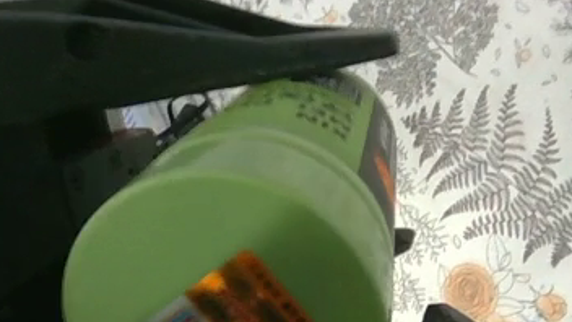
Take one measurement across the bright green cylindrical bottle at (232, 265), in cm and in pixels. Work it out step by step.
Actual size ≈ 4.7 cm
Edges: (67, 262), (391, 269)
Apparent size = √((391 - 67)² + (269 - 262)²) = 324 px
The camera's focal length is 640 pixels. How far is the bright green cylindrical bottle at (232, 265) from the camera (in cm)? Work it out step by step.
Distance = focal length × actual size / apparent size = 640 × 4.7 / 324 = 9.3 cm
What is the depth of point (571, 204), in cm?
38.6
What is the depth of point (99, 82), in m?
0.131
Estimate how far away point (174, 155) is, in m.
0.099
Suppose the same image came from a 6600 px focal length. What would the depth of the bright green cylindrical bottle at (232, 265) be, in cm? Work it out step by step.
Distance = focal length × actual size / apparent size = 6600 × 4.7 / 324 = 95.7 cm
